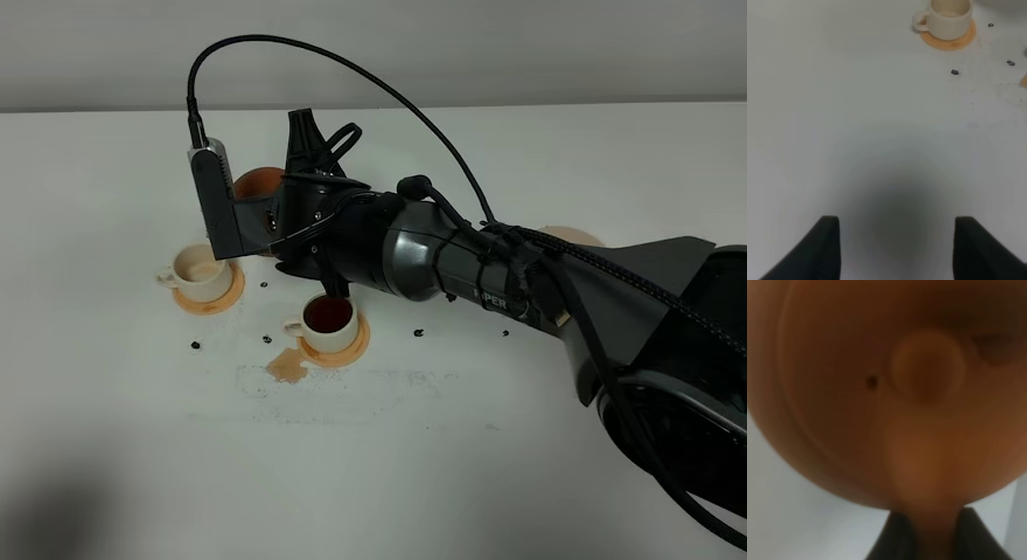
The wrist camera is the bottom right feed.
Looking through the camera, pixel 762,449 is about 8 in away.
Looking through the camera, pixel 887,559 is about 4 in away.
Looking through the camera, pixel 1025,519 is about 16 in away.
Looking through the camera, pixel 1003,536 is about 16 in away.
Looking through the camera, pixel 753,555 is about 8 in away.
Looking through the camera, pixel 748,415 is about 7 in away.
